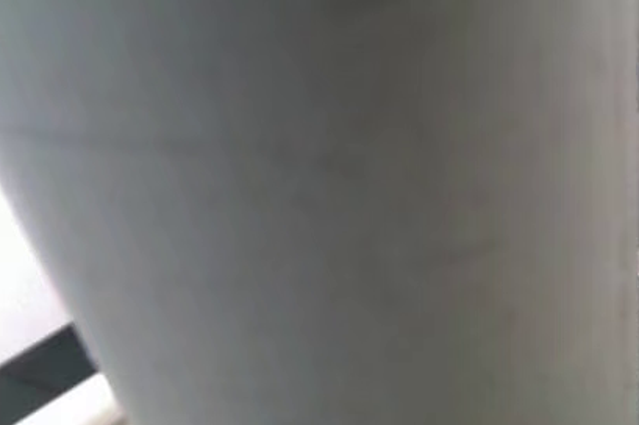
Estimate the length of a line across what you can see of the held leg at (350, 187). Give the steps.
True size ≈ 5.8 cm
Opposite edges: (2, 187), (638, 187)
Size in the image = 638 - 2 = 636 px
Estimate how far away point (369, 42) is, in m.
0.045
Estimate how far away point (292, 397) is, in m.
0.055
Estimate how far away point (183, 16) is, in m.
0.044
